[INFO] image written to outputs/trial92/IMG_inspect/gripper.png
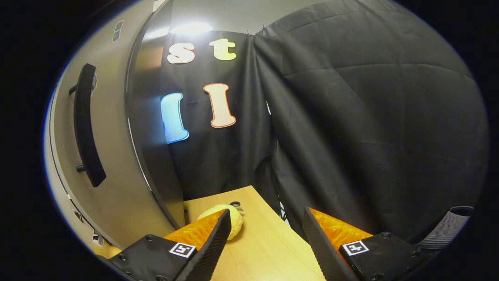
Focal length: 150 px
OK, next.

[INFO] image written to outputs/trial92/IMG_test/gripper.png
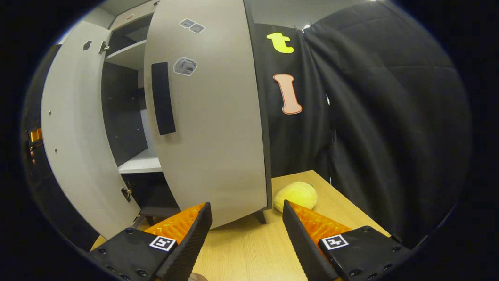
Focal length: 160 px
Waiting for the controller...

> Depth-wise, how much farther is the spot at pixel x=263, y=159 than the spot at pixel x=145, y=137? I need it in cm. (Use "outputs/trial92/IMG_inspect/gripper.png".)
That's about 66.1 cm.
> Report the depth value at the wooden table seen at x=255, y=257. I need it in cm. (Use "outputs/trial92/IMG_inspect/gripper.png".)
Approximately 35.5 cm.
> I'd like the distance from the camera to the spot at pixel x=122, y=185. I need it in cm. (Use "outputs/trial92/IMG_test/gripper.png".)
Depth: 36.0 cm.
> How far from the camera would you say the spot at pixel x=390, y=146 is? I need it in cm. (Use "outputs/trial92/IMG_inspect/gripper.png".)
Depth: 36.2 cm.
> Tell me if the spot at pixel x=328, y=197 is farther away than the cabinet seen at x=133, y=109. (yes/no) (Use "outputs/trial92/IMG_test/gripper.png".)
yes
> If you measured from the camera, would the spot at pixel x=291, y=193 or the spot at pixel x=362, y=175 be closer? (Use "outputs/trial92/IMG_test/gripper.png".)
The spot at pixel x=291, y=193, it seems.
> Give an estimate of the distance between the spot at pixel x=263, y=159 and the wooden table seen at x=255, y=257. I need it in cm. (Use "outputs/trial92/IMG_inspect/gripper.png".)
Straight line: 71.1 cm.
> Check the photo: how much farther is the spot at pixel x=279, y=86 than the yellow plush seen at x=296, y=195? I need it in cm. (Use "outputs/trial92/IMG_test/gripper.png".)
The spot at pixel x=279, y=86 is 35.0 cm farther back.
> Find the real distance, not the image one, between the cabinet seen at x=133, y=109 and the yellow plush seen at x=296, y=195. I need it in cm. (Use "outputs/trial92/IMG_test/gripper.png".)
Just about 84.6 cm.
